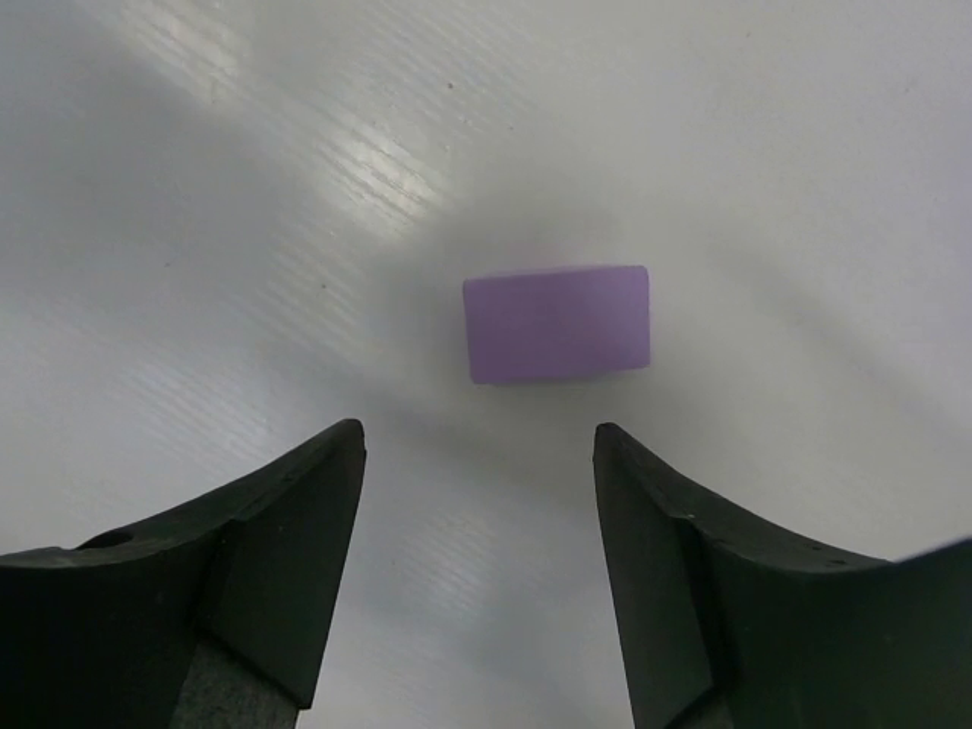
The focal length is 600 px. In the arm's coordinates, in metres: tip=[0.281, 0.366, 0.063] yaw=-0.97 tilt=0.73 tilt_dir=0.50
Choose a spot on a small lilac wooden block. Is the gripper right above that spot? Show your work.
Small lilac wooden block: at (562, 322)
Where the gripper would land: (470, 399)
Offset right in the picture ≈ 0.027 m
Offset up in the picture ≈ 0.027 m
Picture right, in the arm's axes = (cos(yaw), sin(yaw)) = (cos(-0.97), sin(-0.97)) = (0.565, -0.825)
Picture up, in the arm's axes = (-sin(yaw), cos(yaw)) = (0.825, 0.565)
Move = offset right · picture right + offset up · picture up = 0.027 · (0.565, -0.825) + 0.027 · (0.825, 0.565) = (0.038, -0.007) m
Target = tip + move = (0.281, 0.366) + (0.038, -0.007) = (0.319, 0.359) m
Length of the move = √(0.038² + (-0.007)²) = 0.039 m
Lined up (within 0.02 m)? 0.039 ≥ 0.02, so no
